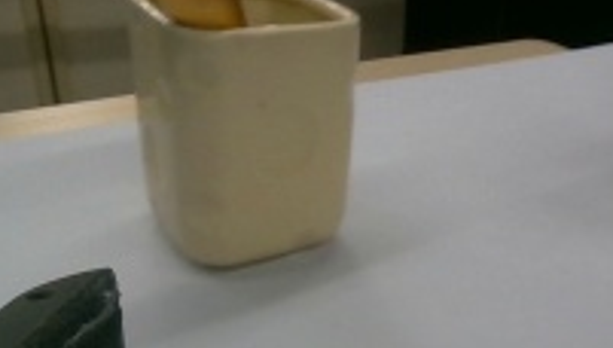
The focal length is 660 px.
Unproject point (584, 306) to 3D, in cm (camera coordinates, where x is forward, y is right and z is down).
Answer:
(28.9, 12.7, 6.0)

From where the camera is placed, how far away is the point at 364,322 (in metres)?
0.276

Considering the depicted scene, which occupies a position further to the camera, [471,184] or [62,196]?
[471,184]

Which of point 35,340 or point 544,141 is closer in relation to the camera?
point 35,340

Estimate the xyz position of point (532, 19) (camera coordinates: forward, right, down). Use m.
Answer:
(1.487, 0.508, -0.343)

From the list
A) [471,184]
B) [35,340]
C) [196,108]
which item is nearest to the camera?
[35,340]

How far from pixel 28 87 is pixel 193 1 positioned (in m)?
1.351

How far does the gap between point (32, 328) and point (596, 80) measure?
0.596 metres

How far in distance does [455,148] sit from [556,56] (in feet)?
0.876

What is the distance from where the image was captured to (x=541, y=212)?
14.44 inches

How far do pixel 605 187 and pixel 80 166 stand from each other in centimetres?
31.3

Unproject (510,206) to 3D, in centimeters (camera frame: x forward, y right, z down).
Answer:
(37.2, 11.8, 1.8)

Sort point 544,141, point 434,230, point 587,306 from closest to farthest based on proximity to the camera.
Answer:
1. point 587,306
2. point 434,230
3. point 544,141

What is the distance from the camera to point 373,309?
28.3cm

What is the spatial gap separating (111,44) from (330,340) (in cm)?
141.0

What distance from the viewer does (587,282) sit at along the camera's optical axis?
1.006ft

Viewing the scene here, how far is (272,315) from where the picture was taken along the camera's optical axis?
0.911 ft

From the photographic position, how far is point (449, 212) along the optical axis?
1.191 feet

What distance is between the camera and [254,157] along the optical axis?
0.916 feet

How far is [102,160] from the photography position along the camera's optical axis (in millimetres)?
401

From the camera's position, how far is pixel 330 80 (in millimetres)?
282

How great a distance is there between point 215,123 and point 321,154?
53mm

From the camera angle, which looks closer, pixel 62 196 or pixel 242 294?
pixel 242 294
